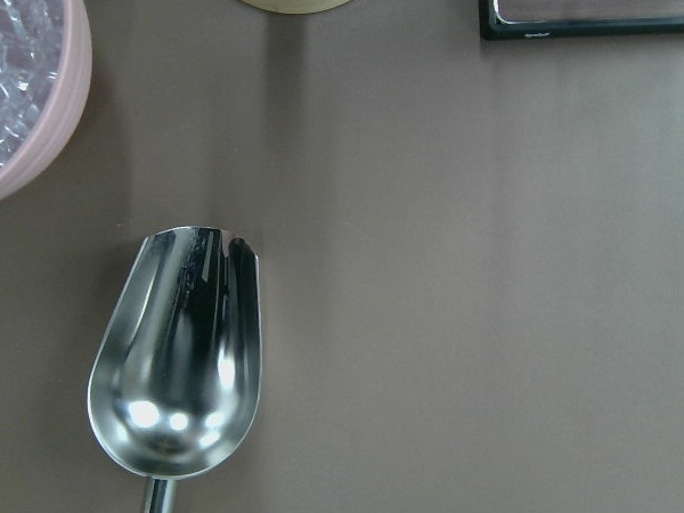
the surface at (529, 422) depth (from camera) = 355 mm
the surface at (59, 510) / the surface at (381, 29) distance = 379 mm
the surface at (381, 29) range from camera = 346 mm
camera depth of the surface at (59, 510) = 344 mm
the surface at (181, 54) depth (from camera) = 341 mm
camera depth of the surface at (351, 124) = 346 mm
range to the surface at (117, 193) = 342 mm
